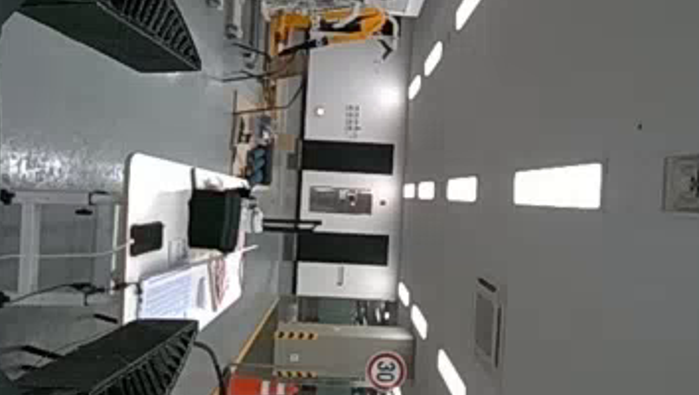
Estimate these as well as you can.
<question>How far is the surface at (455, 70) away from the surface at (192, 299)? [metres] Return JSON.</question>
<answer>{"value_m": 4.99}</answer>
<question>From this vantage point, how far off is the surface at (577, 135)? [metres] Return JSON.</question>
<answer>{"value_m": 2.64}</answer>
<question>How far does the camera sit from the surface at (301, 297)? [metres] Return JSON.</question>
<answer>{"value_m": 9.19}</answer>
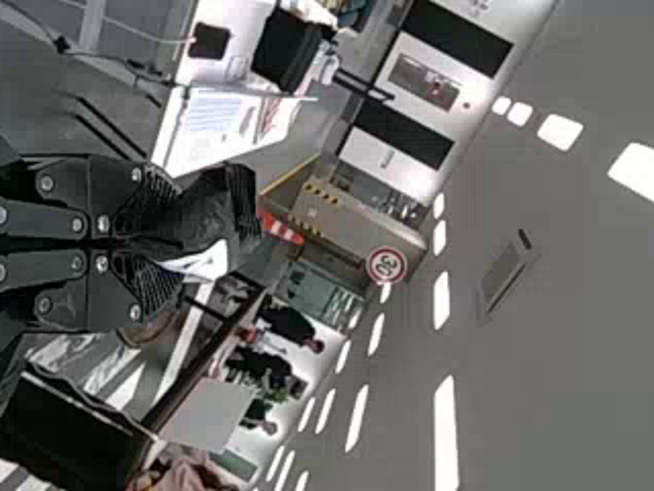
<question>How far is the surface at (211, 107) away from the surface at (575, 279)? [metres] Return JSON.</question>
<answer>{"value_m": 2.60}</answer>
<question>From this vantage point, how far off is the surface at (575, 279)? [metres] Return JSON.</question>
<answer>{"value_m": 2.86}</answer>
<question>How far does the camera sit from the surface at (563, 385)? [metres] Return JSON.</question>
<answer>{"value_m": 2.45}</answer>
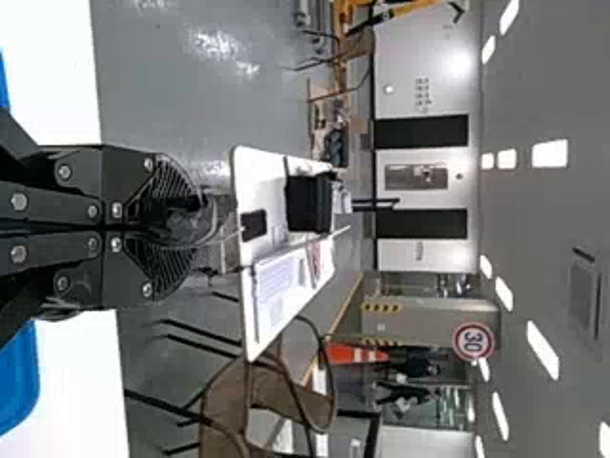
<question>How far is the surface at (37, 380) away from the surface at (487, 145)? [metres] Return JSON.</question>
<answer>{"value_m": 8.73}</answer>
<question>From this vantage point, how far off is the surface at (37, 380)? [metres] Return JSON.</question>
<answer>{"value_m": 0.37}</answer>
<question>How far does the camera sit from the surface at (525, 67)? [metres] Return JSON.</question>
<answer>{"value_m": 5.34}</answer>
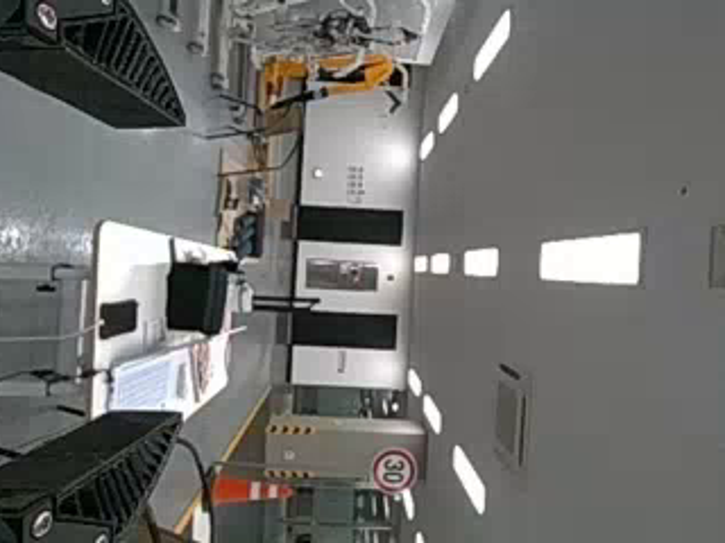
<question>How far is the surface at (551, 415) away from the surface at (304, 496)? [metres] Return JSON.</question>
<answer>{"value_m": 7.71}</answer>
<question>From this vantage point, how far off is the surface at (370, 516)? [metres] Return JSON.</question>
<answer>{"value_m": 9.82}</answer>
<question>How far does the camera sit from the surface at (345, 290)? [metres] Return JSON.</question>
<answer>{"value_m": 9.29}</answer>
